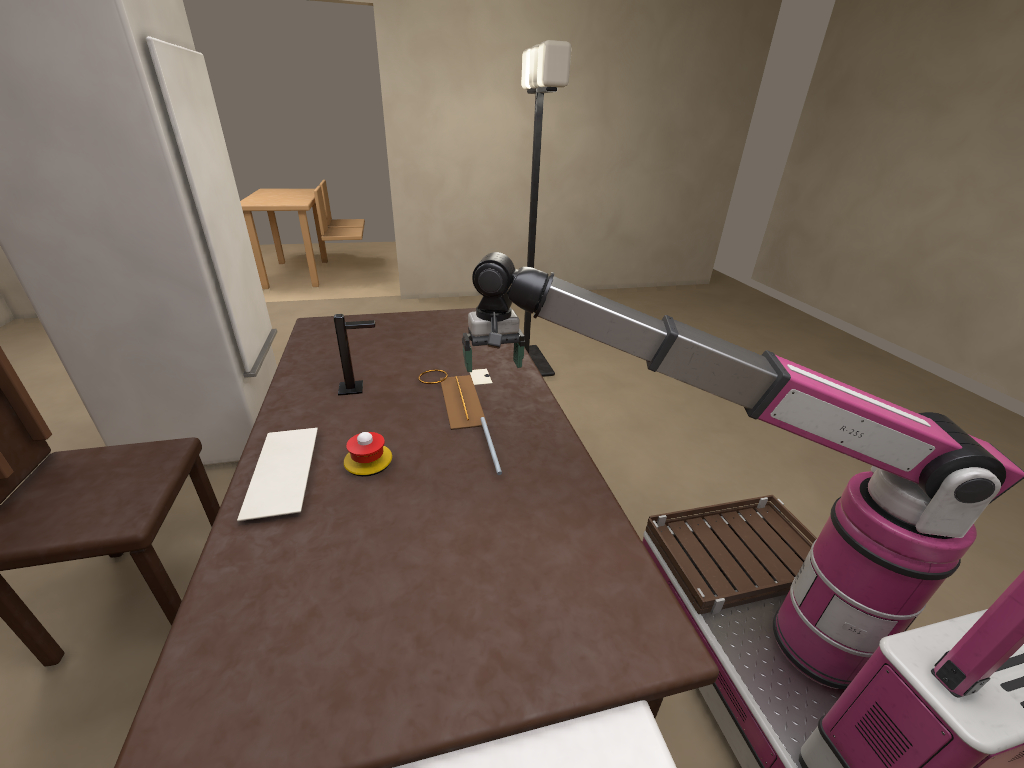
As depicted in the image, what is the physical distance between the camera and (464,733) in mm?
629

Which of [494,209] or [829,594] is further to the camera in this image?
[494,209]

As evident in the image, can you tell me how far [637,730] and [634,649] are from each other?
4.23 inches

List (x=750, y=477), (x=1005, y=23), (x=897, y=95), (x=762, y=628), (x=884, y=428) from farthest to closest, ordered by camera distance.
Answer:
(x=897, y=95) > (x=1005, y=23) > (x=750, y=477) > (x=762, y=628) > (x=884, y=428)

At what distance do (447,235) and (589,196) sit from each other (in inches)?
52.00

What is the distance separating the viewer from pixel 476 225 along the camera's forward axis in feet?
13.092

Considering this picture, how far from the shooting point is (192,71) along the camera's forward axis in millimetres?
1711

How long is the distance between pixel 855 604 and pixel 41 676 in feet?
7.243

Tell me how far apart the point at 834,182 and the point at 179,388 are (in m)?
5.062

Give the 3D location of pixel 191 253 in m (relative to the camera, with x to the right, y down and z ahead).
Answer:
(-1.191, -0.485, 1.699)

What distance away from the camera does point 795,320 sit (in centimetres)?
402.9

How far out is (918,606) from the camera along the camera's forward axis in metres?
0.971

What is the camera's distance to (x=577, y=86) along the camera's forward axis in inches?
143.25

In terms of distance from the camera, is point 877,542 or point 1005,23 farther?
point 1005,23

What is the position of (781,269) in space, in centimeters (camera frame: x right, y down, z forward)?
(275.1, -116.9, 466.7)

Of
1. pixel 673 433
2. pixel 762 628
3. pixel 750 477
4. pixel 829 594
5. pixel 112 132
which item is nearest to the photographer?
pixel 829 594

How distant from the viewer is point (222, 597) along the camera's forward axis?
0.790m

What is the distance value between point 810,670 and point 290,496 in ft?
4.351

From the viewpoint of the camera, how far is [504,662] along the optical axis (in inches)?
28.01

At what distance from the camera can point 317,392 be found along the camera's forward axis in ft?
4.493

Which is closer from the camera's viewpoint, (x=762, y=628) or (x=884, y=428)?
(x=884, y=428)

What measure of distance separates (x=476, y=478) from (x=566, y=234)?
3.587 m

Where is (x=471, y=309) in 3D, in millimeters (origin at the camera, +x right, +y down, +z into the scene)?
(-177, -325, 1992)
